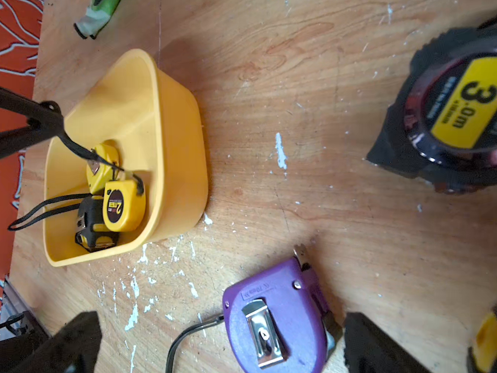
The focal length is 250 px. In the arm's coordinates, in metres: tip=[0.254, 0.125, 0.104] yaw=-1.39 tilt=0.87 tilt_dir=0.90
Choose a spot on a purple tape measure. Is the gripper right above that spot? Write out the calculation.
Purple tape measure: pixel (272, 330)
Going straight down, the gripper lands at: (294, 294)
Error right in the image: about -0.014 m
Error up in the image: about -0.021 m
Image right, in the arm's axes = (cos(yaw), sin(yaw)) = (cos(-1.39), sin(-1.39)) = (0.180, -0.984)
Image up, in the arm's axes = (-sin(yaw), cos(yaw)) = (0.984, 0.180)
Move = error right * image right + error up * image up = -0.014 * (0.180, -0.984) + (-0.021) * (0.984, 0.180) = (-0.023, 0.010) m
New position = tip + move = (0.254, 0.125) + (-0.023, 0.010) = (0.231, 0.135) m
Length of the move = sqrt((-0.023)^2 + 0.010^2) = 0.025 m
Lined up (within 0.02 m)? 0.025 >= 0.02, so no
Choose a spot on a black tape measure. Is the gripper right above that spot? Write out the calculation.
Black tape measure: pixel (88, 219)
Going straight down, the gripper lands at: (294, 294)
Error right in the image: about -0.253 m
Error up in the image: about 0.043 m
Image right, in the arm's axes = (cos(yaw), sin(yaw)) = (cos(-1.39), sin(-1.39)) = (0.180, -0.984)
Image up, in the arm's axes = (-sin(yaw), cos(yaw)) = (0.984, 0.180)
Move = error right * image right + error up * image up = -0.253 * (0.180, -0.984) + 0.043 * (0.984, 0.180) = (-0.003, 0.257) m
New position = tip + move = (0.254, 0.125) + (-0.003, 0.257) = (0.251, 0.382) m
Length of the move = sqrt((-0.003)^2 + 0.257^2) = 0.257 m
Lined up (within 0.02 m)? 0.257 >= 0.02, so no
